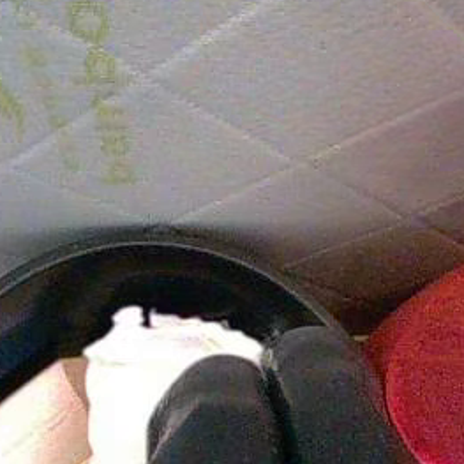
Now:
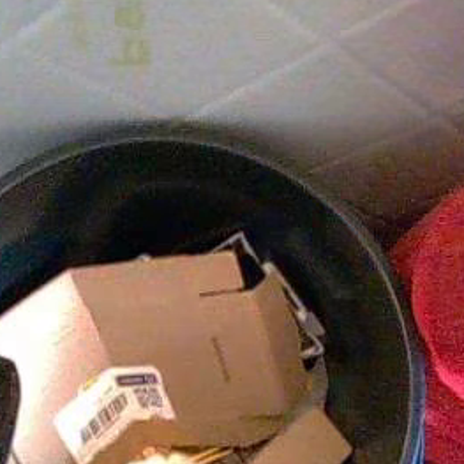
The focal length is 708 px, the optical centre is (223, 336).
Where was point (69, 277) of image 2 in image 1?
[61, 367]
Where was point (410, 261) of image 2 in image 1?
[384, 358]
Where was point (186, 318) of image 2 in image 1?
hidden
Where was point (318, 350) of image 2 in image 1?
hidden
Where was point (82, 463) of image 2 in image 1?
out of view
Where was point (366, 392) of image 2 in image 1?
out of view
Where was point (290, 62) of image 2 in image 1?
[266, 178]
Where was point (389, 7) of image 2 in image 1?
[355, 135]
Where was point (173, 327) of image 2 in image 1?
hidden
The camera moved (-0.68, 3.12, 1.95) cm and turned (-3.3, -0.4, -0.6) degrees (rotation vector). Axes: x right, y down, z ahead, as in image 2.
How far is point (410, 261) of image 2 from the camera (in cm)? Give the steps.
Match in image 1: (384, 358)
Lens distortion: small
Corrected for the turn = (384, 358) rotated by (3.3, 0.4, 0.6) degrees = (389, 319)
Disparity in y = 319 - 261 = 58 px
Pixels from centre = 319 - 336 = -17 px
Depth = (focal length × move down - pixels from centre × move ahead) / disparity = (708 × 3.12 - (-17) × 1.95) / 58 = (2208.96 - (-33.15)) / 58 = 2242.11 / 58 = 38.7 cm
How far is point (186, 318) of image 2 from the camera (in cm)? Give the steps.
Match in image 1: hidden, so can't triangulate
Estimated depth ≈ 48.9 cm
